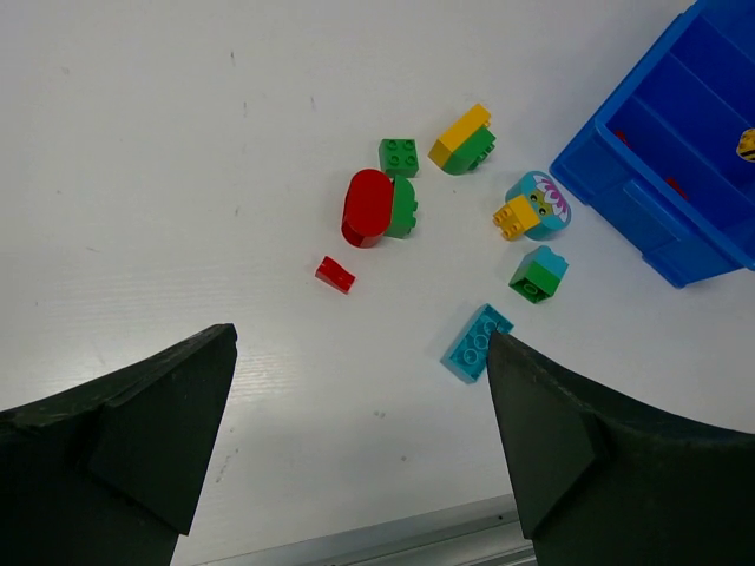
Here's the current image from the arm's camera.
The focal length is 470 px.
- Can the hand, opened 70 millimeters, get around the yellow brick located at 514,218? Answer yes or no.
- yes
- Please tell me the depth of the yellow brick located at 514,218 as seen from the camera.
- 430 millimeters
